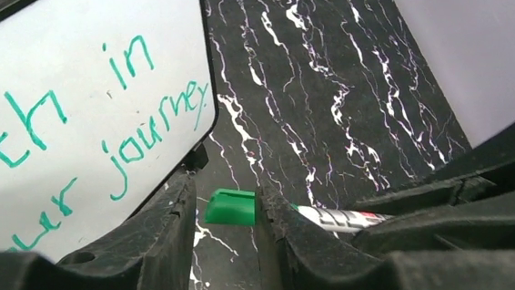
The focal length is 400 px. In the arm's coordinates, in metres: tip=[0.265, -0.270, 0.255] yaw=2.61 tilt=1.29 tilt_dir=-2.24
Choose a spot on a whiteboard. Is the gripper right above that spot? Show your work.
Whiteboard: pixel (20, 142)
Where the gripper would land: (210, 193)
Error right in the image ≈ -0.078 m
Error up in the image ≈ 0.041 m
Image right, in the arm's axes = (cos(yaw), sin(yaw)) = (cos(2.61), sin(2.61)) = (-0.862, 0.507)
Image up, in the arm's axes = (-sin(yaw), cos(yaw)) = (-0.507, -0.862)
Move = error right × image right + error up × image up = -0.078 × (-0.862, 0.507) + 0.041 × (-0.507, -0.862) = (0.046, -0.075) m
Target = tip + move = (0.265, -0.270) + (0.046, -0.075) = (0.311, -0.345) m
Distance to move = √(0.046² + (-0.075)²) = 0.088 m
Lined up (within 0.02 m)? 0.088 ≥ 0.02, so no
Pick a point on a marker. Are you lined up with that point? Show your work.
Marker: pixel (232, 203)
Where the gripper would land: (210, 193)
Error right in the image ≈ 0.008 m
Error up in the image ≈ -0.004 m
Image right, in the arm's axes = (cos(yaw), sin(yaw)) = (cos(2.61), sin(2.61)) = (-0.862, 0.507)
Image up, in the arm's axes = (-sin(yaw), cos(yaw)) = (-0.507, -0.862)
Move = error right × image right + error up × image up = 0.008 × (-0.862, 0.507) + (-0.004) × (-0.507, -0.862) = (-0.005, 0.008) m
Target = tip + move = (0.265, -0.270) + (-0.005, 0.008) = (0.260, -0.262) m
Distance to move = √((-0.005)² + 0.008²) = 0.009 m
Lined up (within 0.02 m)? 0.009 < 0.02, so yes
